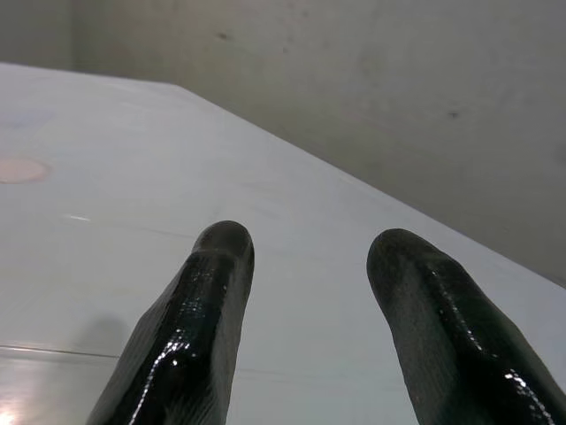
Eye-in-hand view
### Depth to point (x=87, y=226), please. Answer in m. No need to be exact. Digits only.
0.25

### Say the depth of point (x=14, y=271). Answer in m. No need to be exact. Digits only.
0.20

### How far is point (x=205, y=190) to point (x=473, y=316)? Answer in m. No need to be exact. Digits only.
0.30

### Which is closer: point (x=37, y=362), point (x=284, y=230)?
point (x=37, y=362)

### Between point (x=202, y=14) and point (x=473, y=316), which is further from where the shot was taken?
point (x=202, y=14)

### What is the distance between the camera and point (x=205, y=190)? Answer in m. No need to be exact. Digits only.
0.34

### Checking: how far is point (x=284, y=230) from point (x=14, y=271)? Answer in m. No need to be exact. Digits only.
0.19

